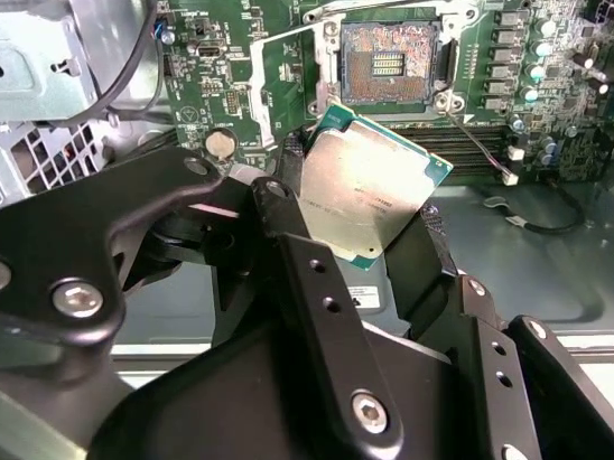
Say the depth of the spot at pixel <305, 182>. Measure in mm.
143
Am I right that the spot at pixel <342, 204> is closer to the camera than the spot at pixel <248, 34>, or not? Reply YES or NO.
YES
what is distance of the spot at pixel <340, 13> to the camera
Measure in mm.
253
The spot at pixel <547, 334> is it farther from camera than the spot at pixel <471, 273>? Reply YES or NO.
NO
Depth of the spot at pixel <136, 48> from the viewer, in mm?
235
